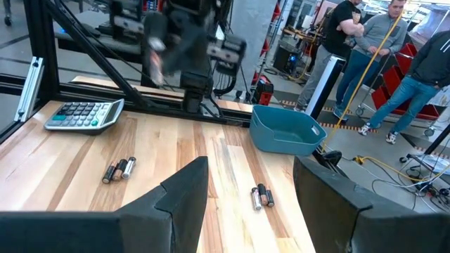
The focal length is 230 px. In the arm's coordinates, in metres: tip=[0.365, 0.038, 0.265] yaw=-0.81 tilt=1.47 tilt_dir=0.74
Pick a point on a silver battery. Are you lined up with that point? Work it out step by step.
Silver battery: pixel (131, 161)
Going straight down, the gripper lands: below the picture
Gap right in the picture ≈ -0.153 m
Gap up in the picture ≈ 0.283 m
Picture right, in the arm's axes = (cos(yaw), sin(yaw)) = (cos(-0.81), sin(-0.81)) = (0.689, -0.724)
Picture up, in the arm's axes = (-sin(yaw), cos(yaw)) = (0.724, 0.689)
Move = gap right * picture right + gap up * picture up = -0.153 * (0.689, -0.724) + 0.283 * (0.724, 0.689) = (0.099, 0.306) m
Goal = tip + move = (0.365, 0.038) + (0.099, 0.306) = (0.464, 0.344) m
Length of the move = sqrt(0.099^2 + 0.306^2) = 0.322 m
Lined up (within 0.02 m)? 0.322 >= 0.02, so no
